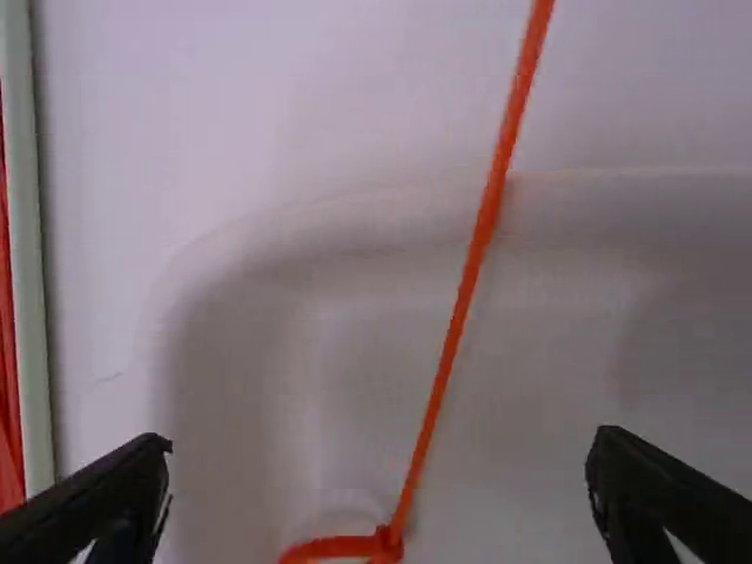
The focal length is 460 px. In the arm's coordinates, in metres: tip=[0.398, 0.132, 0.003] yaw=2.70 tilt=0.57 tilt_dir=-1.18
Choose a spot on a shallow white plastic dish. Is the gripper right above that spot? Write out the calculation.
Shallow white plastic dish: at (290, 337)
Spot straight below the gripper: (438, 401)
Error right in the picture ≈ -0.049 m
Error up in the picture ≈ 0.015 m
Picture right, in the arm's axes = (cos(yaw), sin(yaw)) = (cos(2.70), sin(2.70)) = (-0.904, 0.427)
Picture up, in the arm's axes = (-sin(yaw), cos(yaw)) = (-0.427, -0.904)
Move = error right * picture right + error up * picture up = -0.049 * (-0.904, 0.427) + 0.015 * (-0.427, -0.904) = (0.038, -0.034) m
New position = tip + move = (0.398, 0.132) + (0.038, -0.034) = (0.436, 0.098) m
Length of the move = sqrt(0.038^2 + (-0.034)^2) = 0.051 m
Lined up (within 0.02 m)? 0.051 >= 0.02, so no
